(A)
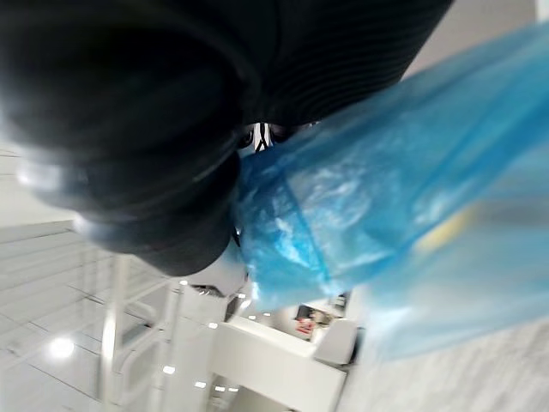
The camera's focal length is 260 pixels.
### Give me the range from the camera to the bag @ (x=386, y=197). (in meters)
About 0.084 m

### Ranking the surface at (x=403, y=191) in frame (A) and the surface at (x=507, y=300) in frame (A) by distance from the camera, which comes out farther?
The surface at (x=507, y=300) in frame (A)

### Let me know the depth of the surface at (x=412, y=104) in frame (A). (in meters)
About 0.080 m

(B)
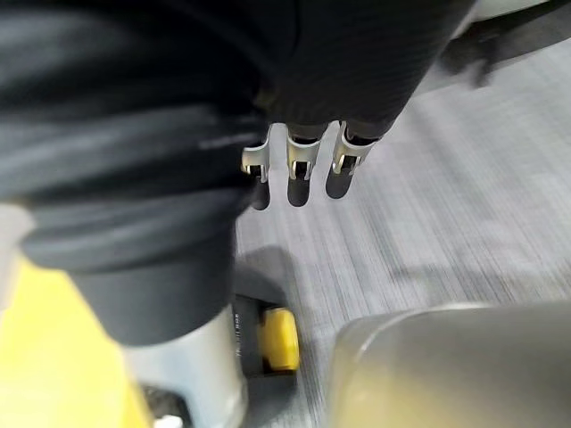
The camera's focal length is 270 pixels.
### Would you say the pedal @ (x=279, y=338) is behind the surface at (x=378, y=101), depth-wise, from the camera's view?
Yes

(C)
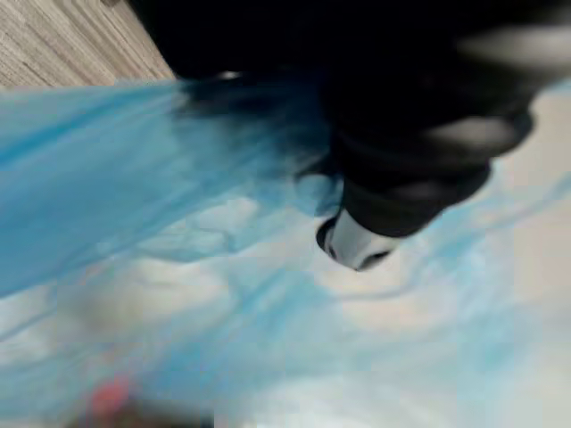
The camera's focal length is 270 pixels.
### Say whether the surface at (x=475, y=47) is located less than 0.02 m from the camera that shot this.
No

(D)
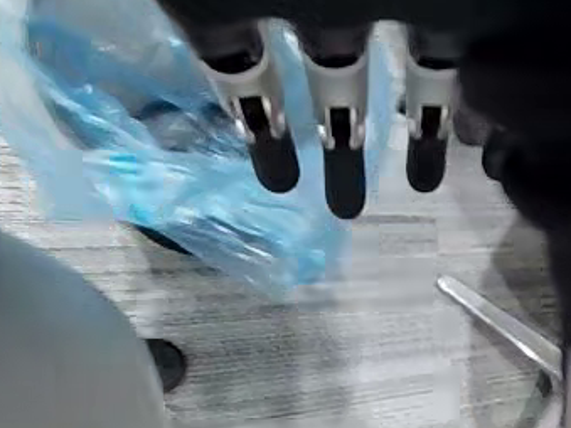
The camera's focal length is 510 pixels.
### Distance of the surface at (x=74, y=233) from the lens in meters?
About 0.567 m

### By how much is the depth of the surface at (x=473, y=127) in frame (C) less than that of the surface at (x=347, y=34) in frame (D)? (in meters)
0.060 m

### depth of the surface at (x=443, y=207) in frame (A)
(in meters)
About 0.104 m

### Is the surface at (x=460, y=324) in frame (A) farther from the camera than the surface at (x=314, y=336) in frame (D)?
No

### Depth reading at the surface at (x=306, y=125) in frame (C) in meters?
About 0.126 m

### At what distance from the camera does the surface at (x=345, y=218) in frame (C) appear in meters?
About 0.087 m

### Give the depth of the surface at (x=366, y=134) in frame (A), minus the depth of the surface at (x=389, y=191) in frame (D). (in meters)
-0.578 m

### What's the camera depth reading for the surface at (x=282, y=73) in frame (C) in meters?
About 0.089 m

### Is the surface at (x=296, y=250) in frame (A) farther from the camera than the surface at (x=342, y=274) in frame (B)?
No

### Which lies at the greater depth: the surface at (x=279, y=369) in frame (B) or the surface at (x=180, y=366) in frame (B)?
The surface at (x=279, y=369) in frame (B)

